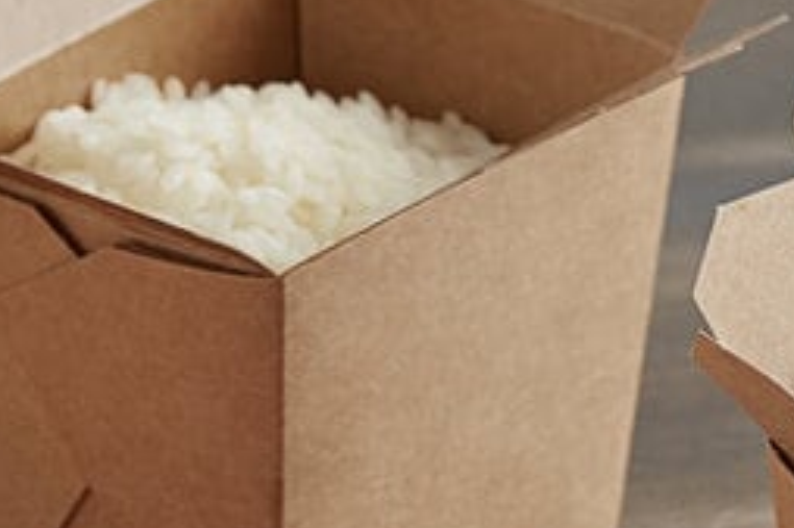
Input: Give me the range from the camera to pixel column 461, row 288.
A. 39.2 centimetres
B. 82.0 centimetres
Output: B
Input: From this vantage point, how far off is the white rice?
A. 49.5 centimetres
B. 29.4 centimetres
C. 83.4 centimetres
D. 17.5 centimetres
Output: C
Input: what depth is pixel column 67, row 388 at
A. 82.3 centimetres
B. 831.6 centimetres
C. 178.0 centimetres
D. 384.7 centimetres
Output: A
